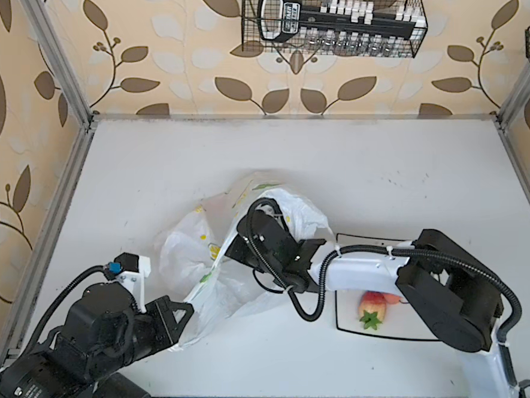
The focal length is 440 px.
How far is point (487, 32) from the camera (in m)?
1.061
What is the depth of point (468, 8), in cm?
100.1
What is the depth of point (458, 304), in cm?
51.3
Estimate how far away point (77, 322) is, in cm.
49.7
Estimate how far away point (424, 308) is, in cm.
51.4
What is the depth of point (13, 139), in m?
0.935
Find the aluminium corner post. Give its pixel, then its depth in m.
(522, 90), 1.172 m
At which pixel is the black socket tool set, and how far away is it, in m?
(282, 17), 0.863 m
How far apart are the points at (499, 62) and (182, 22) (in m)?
0.793
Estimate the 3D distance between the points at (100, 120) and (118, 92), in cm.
11.1
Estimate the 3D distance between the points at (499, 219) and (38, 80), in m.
1.139
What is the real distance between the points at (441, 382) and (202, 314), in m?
0.461
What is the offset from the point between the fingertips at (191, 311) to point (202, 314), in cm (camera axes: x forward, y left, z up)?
4.3, -1.0, -2.0
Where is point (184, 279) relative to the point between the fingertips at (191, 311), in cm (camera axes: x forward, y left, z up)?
9.3, 3.0, 2.6
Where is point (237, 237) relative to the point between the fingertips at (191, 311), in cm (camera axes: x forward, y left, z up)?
4.6, -6.9, 10.9
